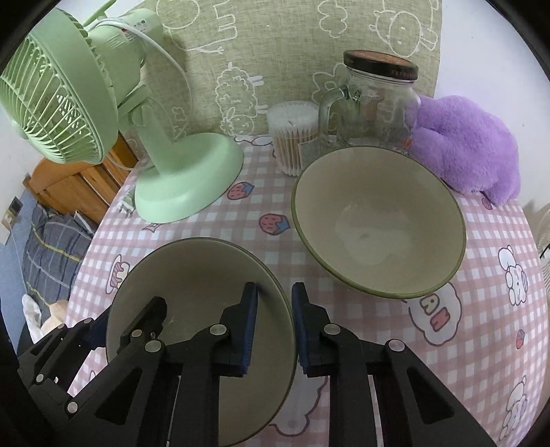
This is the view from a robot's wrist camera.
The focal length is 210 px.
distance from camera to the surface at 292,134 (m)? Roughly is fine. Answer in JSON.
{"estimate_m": 0.19}
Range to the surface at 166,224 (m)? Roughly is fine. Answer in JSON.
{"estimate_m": 0.24}
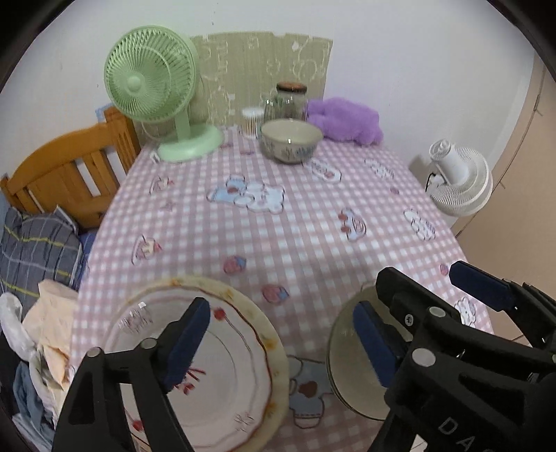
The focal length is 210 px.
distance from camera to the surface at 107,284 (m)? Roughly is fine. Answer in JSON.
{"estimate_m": 0.24}
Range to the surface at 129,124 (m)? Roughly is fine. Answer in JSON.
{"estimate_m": 0.43}
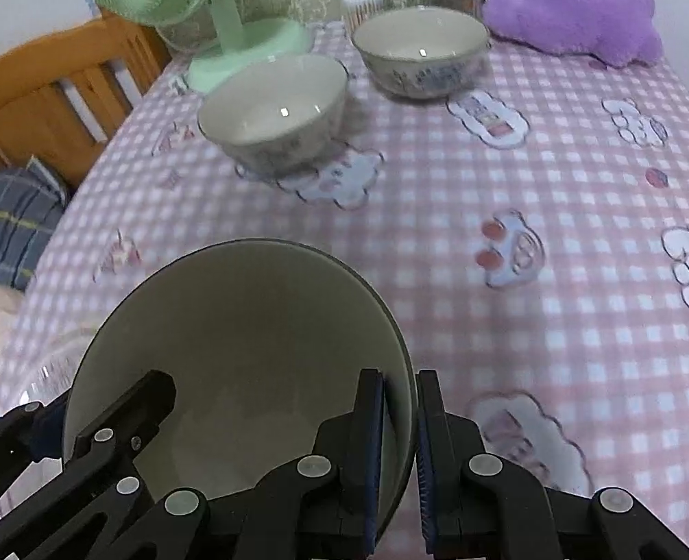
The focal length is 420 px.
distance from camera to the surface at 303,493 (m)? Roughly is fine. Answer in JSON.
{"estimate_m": 0.07}
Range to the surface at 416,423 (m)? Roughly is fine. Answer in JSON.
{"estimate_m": 0.10}
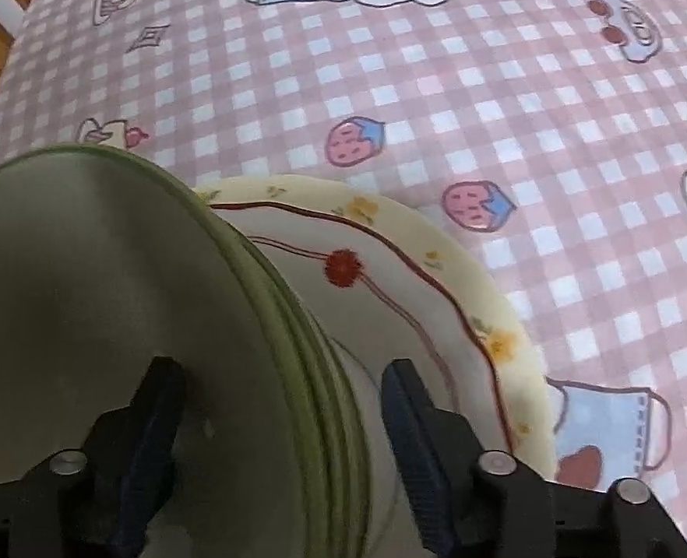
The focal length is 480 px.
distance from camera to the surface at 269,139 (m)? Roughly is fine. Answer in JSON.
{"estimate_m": 0.23}
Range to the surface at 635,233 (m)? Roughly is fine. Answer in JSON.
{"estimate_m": 0.19}
